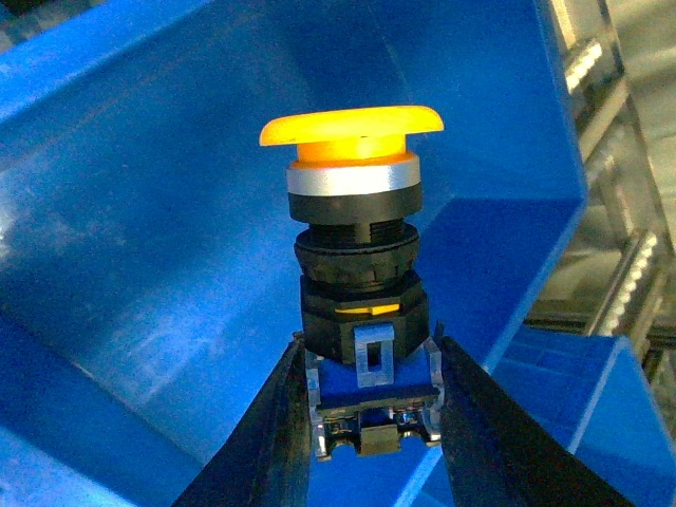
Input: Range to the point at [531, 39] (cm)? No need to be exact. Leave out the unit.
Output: 35
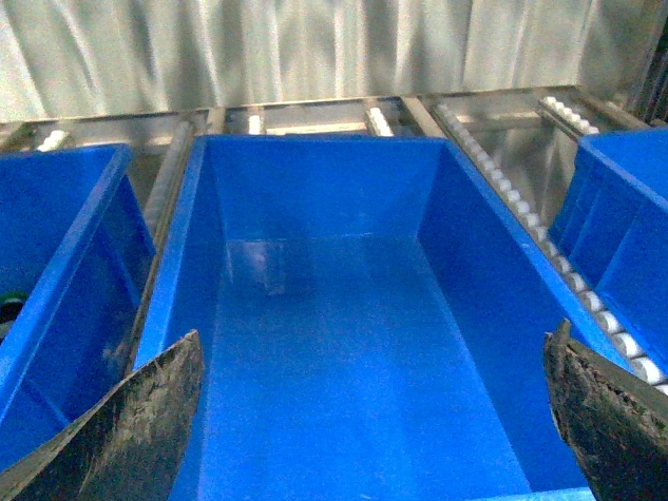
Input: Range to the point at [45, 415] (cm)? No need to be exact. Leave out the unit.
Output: 30
